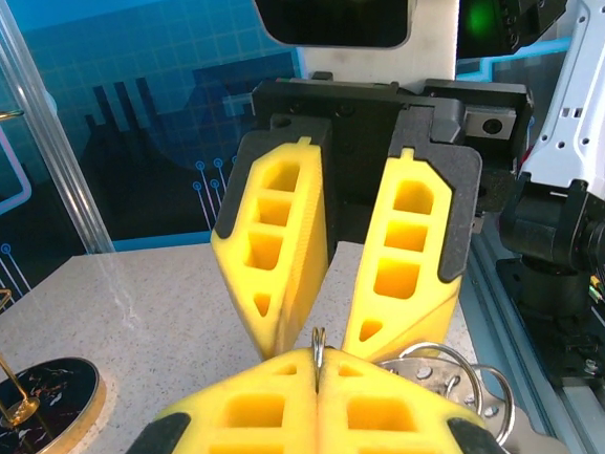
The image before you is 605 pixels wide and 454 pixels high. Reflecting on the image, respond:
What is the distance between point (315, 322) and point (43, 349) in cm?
37.2

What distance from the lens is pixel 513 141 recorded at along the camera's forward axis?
0.440ft

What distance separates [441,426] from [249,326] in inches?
2.26

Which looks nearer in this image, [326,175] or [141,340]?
[326,175]

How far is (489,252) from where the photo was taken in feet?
1.832

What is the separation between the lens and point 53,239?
0.782 metres

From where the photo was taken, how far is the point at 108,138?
776 mm

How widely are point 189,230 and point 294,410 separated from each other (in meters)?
0.808

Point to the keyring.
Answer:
(318, 346)

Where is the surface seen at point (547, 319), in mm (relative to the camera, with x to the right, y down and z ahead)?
(250, 94, 407)

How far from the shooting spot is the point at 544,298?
15.72 inches

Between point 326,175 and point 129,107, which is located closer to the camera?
point 326,175

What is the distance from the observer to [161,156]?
2.546 ft

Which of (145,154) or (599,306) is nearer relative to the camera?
(599,306)

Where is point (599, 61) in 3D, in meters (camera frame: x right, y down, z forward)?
(0.250, -0.140, 0.333)

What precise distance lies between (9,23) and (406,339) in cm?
86.8

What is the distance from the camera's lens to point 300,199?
0.385 feet

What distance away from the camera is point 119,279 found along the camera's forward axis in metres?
0.696
